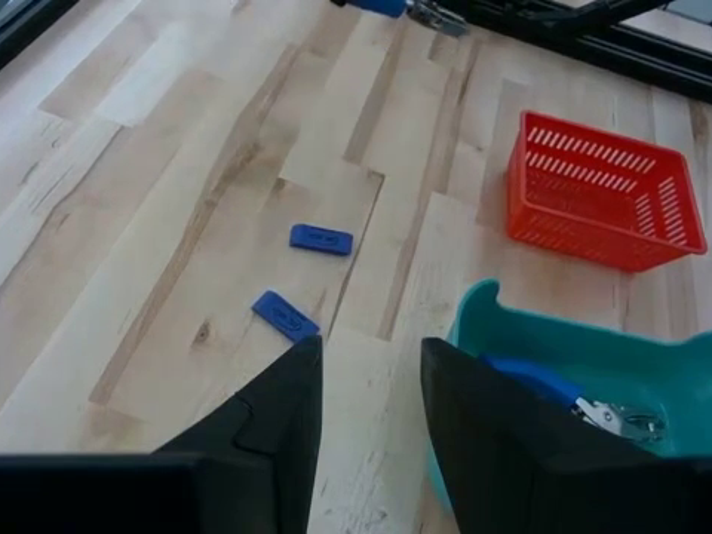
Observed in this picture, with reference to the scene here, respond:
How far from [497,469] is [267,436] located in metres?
0.033

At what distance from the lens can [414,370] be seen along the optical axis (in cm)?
34.8

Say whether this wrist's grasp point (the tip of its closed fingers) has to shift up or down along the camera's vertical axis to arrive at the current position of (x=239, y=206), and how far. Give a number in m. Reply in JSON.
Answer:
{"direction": "up", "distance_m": 0.069}

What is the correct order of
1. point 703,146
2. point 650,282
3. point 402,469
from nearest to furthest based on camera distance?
point 402,469
point 650,282
point 703,146

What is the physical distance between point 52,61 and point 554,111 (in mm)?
507

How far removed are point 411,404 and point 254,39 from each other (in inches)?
15.78

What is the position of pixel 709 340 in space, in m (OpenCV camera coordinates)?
(0.237, 0.049, 0.333)

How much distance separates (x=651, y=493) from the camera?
0.135 feet

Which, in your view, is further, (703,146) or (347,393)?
(703,146)

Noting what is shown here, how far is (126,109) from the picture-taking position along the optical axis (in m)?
0.419

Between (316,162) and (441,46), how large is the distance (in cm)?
24.0

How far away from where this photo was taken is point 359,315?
36.1 cm

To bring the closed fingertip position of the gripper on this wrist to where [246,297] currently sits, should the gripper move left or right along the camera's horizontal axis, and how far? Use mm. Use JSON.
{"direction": "left", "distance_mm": 84}

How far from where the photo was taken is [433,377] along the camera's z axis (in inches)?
3.77

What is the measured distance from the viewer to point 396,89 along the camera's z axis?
50.1 cm

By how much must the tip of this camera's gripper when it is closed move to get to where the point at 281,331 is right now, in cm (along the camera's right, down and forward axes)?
(-5.7, 2.6, 22.9)

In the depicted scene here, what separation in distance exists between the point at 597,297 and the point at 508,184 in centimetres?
12.4

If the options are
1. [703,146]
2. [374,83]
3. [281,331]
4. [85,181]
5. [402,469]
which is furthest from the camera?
[703,146]

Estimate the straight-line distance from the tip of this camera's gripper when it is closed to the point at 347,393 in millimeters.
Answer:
229

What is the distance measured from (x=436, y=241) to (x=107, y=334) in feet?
0.866

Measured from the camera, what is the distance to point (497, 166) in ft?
1.546

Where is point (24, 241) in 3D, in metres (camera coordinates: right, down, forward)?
(-0.244, -0.019, 0.338)

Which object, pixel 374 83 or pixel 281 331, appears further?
pixel 374 83

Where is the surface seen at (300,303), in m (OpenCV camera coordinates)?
(-0.042, 0.027, 0.357)

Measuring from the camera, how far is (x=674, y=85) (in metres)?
0.590

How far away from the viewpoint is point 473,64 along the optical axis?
1.800 feet
